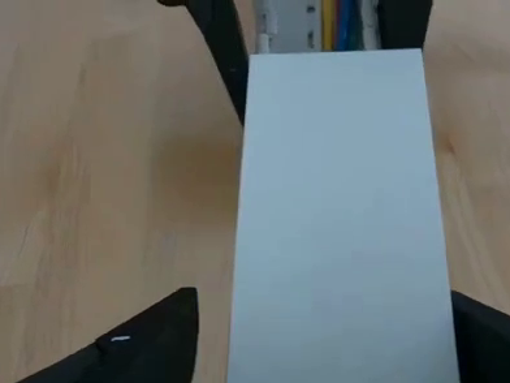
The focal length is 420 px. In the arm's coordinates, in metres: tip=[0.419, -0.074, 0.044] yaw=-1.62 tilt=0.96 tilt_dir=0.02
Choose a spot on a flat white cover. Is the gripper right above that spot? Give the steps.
Flat white cover: at (341, 235)
Going straight down, the gripper lands at: (315, 308)
Error right in the image ≈ 0.007 m
Error up in the image ≈ 0.007 m
Image right, in the arm's axes = (cos(yaw), sin(yaw)) = (cos(-1.62), sin(-1.62)) = (-0.049, -0.999)
Image up, in the arm's axes = (-sin(yaw), cos(yaw)) = (0.999, -0.049)
Move = error right * image right + error up * image up = 0.007 * (-0.049, -0.999) + 0.007 * (0.999, -0.049) = (0.007, -0.007) m
New position = tip + move = (0.419, -0.074) + (0.007, -0.007) = (0.426, -0.081) m
Length of the move = sqrt(0.007^2 + (-0.007)^2) = 0.010 m
Lined up (within 0.02 m)? 0.010 < 0.02, so yes
